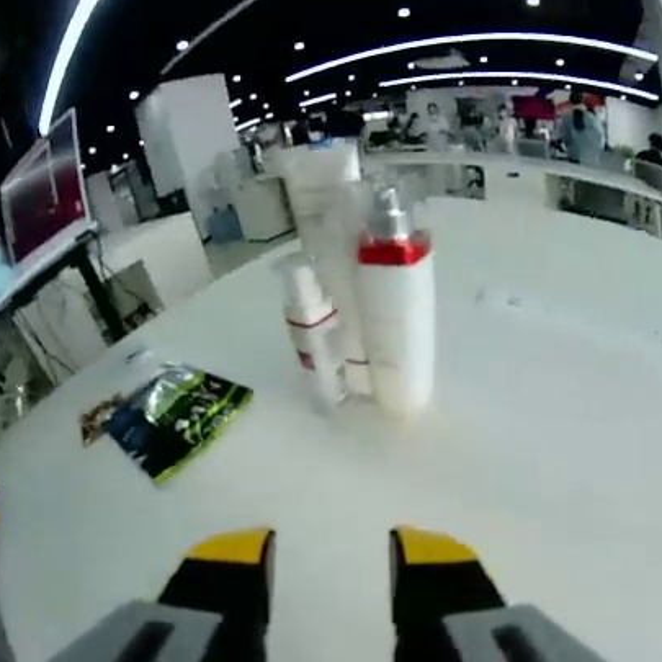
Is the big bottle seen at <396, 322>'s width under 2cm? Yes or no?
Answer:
No
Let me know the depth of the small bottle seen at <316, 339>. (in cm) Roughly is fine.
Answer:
Approximately 22cm
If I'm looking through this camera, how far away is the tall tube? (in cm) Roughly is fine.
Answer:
Approximately 19cm
